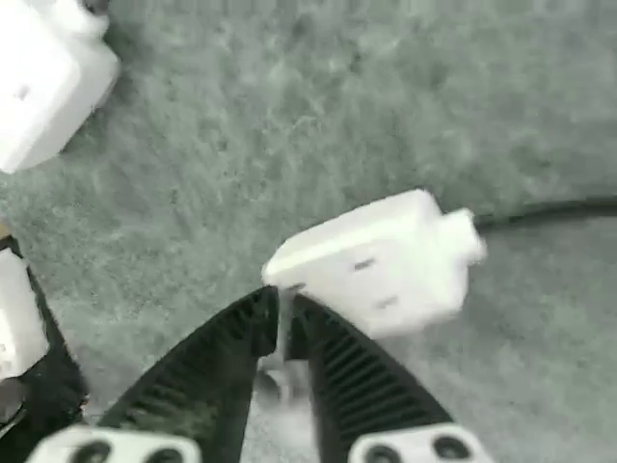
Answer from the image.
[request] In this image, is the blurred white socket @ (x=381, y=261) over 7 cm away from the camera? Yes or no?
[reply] Yes
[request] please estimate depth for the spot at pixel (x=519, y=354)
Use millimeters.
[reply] Approximately 135 mm.
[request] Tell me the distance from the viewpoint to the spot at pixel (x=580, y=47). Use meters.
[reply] Approximately 0.100 m.
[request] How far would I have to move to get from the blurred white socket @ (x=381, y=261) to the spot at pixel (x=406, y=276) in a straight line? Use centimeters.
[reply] That's roughly 0.7 cm.
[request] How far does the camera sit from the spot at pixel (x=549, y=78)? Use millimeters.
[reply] That's 104 mm.
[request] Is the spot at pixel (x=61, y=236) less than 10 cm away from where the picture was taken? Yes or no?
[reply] No
